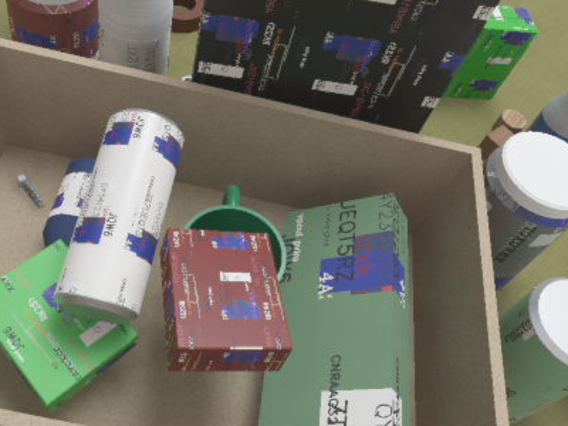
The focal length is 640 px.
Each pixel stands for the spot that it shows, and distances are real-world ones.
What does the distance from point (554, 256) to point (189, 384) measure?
360 mm

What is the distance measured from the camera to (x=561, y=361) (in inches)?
16.25

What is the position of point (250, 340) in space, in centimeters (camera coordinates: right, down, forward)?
(-2.0, 7.3, 37.3)

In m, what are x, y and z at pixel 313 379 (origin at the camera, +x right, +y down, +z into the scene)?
(0.019, 0.111, 0.434)

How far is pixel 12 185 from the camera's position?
0.520m

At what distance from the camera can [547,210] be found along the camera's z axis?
0.464 metres

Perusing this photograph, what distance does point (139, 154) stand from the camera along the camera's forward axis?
15.88 inches

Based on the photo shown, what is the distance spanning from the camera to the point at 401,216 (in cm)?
50.5

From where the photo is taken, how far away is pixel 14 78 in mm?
473

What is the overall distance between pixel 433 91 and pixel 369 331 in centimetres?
18.5

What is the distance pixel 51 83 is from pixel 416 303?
1.111 ft

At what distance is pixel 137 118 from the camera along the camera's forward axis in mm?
411

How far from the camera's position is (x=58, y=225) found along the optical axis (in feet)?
1.522
